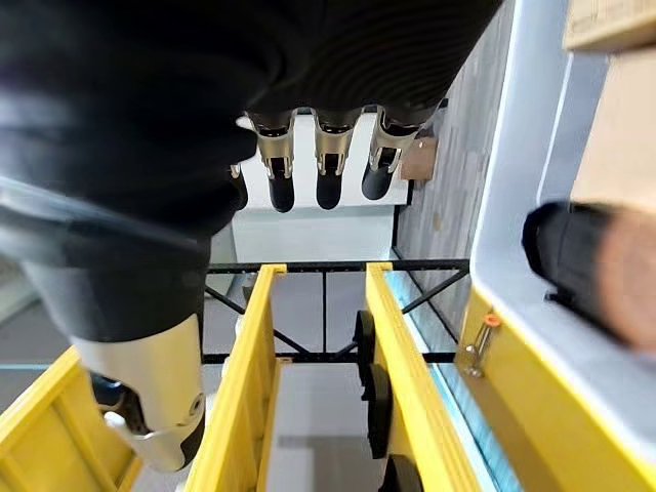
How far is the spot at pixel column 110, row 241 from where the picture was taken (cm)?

5.4 cm.

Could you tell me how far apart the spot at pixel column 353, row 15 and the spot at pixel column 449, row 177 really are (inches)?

62.2 in.

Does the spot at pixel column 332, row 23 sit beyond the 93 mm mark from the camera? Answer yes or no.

No.

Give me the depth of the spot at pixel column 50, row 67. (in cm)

4.1 cm.

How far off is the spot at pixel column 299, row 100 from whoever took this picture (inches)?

3.3 in.

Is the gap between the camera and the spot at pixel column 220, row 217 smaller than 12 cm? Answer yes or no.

Yes.

